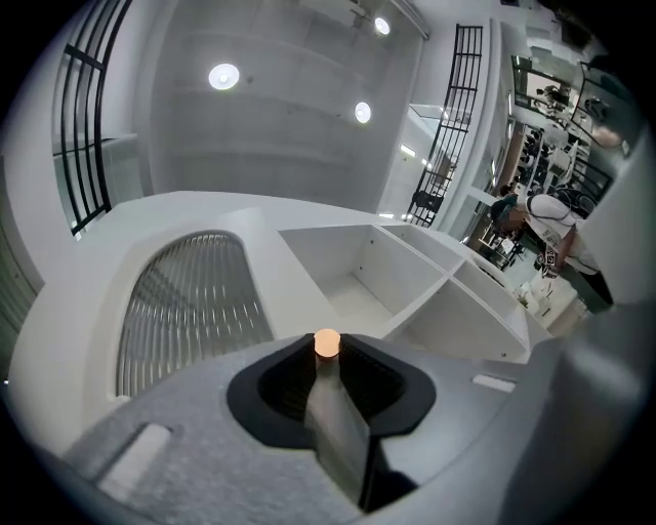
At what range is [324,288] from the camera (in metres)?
0.58

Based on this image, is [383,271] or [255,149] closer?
[383,271]

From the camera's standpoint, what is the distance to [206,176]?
299.9 cm

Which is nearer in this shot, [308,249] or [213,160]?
[308,249]

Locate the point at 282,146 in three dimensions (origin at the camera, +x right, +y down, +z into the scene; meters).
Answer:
(-1.173, -3.069, 3.474)

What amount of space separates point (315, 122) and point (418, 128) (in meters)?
3.63

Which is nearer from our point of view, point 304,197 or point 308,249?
point 308,249

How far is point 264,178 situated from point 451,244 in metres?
4.42

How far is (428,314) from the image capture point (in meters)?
0.42

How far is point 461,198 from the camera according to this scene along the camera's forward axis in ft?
9.26

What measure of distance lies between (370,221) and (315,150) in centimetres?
379.0

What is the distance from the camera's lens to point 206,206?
1041 millimetres

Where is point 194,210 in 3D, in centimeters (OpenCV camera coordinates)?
(-100.8, -38.6, 93.5)

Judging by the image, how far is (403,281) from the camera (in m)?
0.49

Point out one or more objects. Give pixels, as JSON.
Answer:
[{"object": "handle", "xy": [326, 345]}, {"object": "ribbed glass", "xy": [185, 308]}]

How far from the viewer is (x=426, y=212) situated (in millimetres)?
4060

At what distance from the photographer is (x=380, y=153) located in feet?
14.13

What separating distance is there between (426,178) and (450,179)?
0.78m
